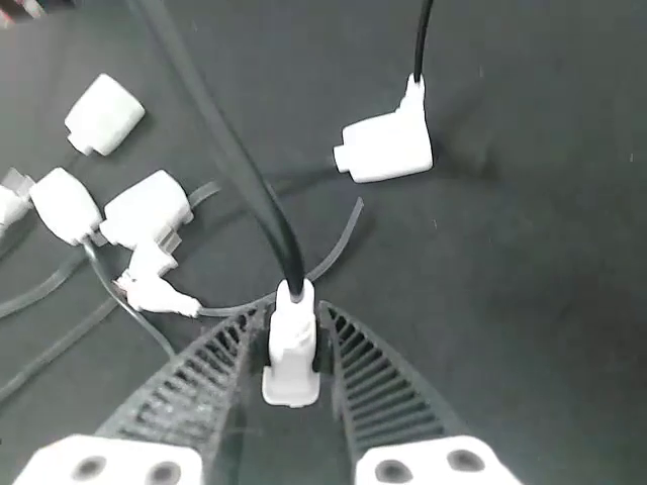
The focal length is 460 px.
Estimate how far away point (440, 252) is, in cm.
24.0
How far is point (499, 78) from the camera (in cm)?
25.9
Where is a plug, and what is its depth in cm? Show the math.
Position in the image: (291, 364)
Opposite edges: (268, 343), (315, 343)
Size in the image = 315 - 268 = 47 px
Actual size ≈ 1.2 cm
Depth = focal length · actual size / size in the image = 460 · 1.2 / 47 = 11.7 cm
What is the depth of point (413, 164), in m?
0.255
